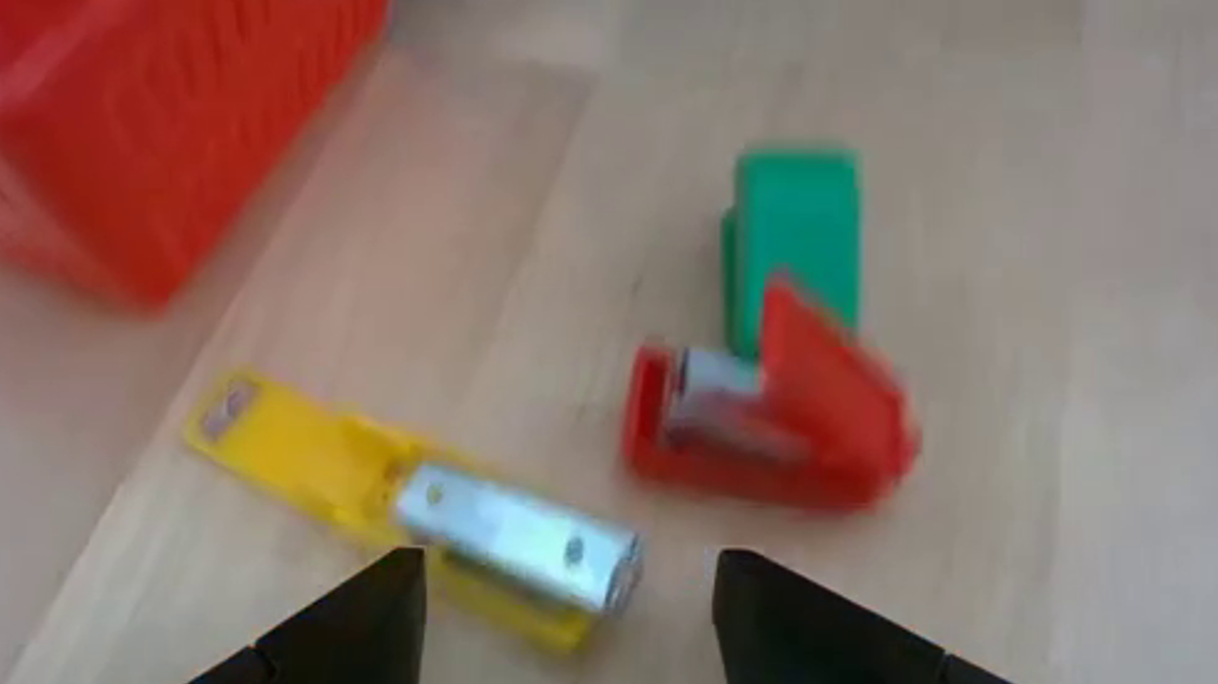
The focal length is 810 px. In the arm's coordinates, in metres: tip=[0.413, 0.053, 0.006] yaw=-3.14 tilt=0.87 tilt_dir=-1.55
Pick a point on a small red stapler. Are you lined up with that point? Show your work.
Small red stapler: at (772, 425)
Spot straight below the gripper: (567, 587)
Offset right in the picture ≈ 0.027 m
Offset up in the picture ≈ 0.018 m
Picture right, in the arm's axes = (cos(yaw), sin(yaw)) = (cos(-3.14), sin(-3.14)) = (-1.000, -0.002)
Picture up, in the arm's axes = (-sin(yaw), cos(yaw)) = (0.002, -1.000)
Move = offset right × picture right + offset up × picture up = 0.027 × (-1.000, -0.002) + 0.018 × (0.002, -1.000) = (-0.027, -0.018) m
Goal = tip + move = (0.413, 0.053) + (-0.027, -0.018) = (0.386, 0.035) m
Distance to move = √((-0.027)² + (-0.018)²) = 0.032 m
Lined up (within 0.02 m)? 0.032 ≥ 0.02, so no
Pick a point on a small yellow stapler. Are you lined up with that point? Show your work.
Small yellow stapler: at (413, 509)
Spot straight below the gripper: (567, 587)
Offset right in the picture ≈ -0.022 m
Offset up in the picture ≈ 0.013 m
Picture right, in the arm's axes = (cos(yaw), sin(yaw)) = (cos(-3.14), sin(-3.14)) = (-1.000, -0.002)
Picture up, in the arm's axes = (-sin(yaw), cos(yaw)) = (0.002, -1.000)
Move = offset right × picture right + offset up × picture up = -0.022 × (-1.000, -0.002) + 0.013 × (0.002, -1.000) = (0.022, -0.013) m
Goal = tip + move = (0.413, 0.053) + (0.022, -0.013) = (0.435, 0.040) m
Distance to move = √(0.022² + (-0.013)²) = 0.026 m
Lined up (within 0.02 m)? 0.026 ≥ 0.02, so no
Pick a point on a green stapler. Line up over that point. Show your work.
Green stapler: at (792, 226)
Spot straight below the gripper: (567, 587)
Offset right in the picture ≈ 0.036 m
Offset up in the picture ≈ 0.053 m
Picture right, in the arm's axes = (cos(yaw), sin(yaw)) = (cos(-3.14), sin(-3.14)) = (-1.000, -0.002)
Picture up, in the arm's axes = (-sin(yaw), cos(yaw)) = (0.002, -1.000)
Move = offset right × picture right + offset up × picture up = 0.036 × (-1.000, -0.002) + 0.053 × (0.002, -1.000) = (-0.036, -0.053) m
Goal = tip + move = (0.413, 0.053) + (-0.036, -0.053) = (0.377, 0.000) m
Distance to move = √((-0.036)² + (-0.053)²) = 0.064 m
Lined up already (within 0.02 m)? 0.064 ≥ 0.02, so no
